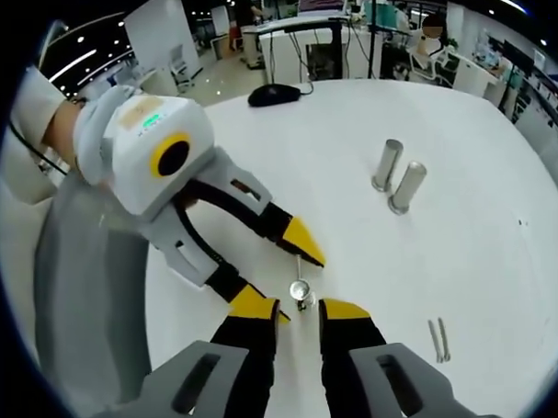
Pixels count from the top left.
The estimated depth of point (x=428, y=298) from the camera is 134 mm.
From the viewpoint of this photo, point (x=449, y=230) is 164 mm away.
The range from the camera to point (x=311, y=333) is 144 mm.
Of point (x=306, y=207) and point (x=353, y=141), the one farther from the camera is point (x=353, y=141).
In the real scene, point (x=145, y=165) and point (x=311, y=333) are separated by 173 mm, point to point.
